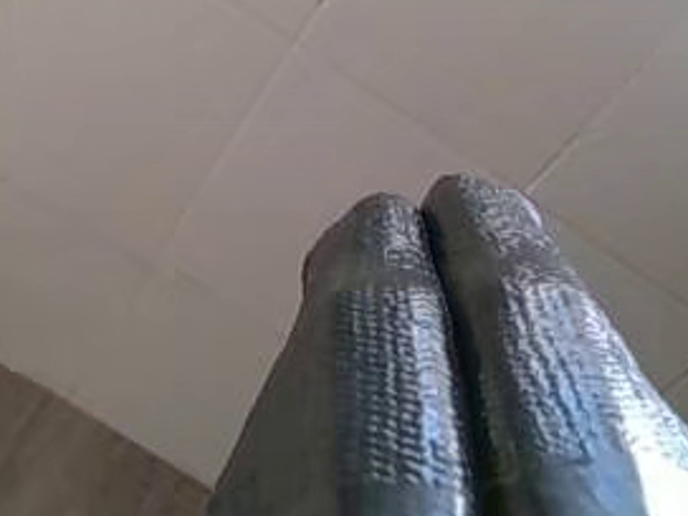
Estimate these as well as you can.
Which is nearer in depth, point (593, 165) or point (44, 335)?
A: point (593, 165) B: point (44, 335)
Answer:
A
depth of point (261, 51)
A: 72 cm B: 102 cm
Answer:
A
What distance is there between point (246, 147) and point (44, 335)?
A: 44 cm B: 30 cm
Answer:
B
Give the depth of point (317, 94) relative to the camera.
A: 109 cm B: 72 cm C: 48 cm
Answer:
B
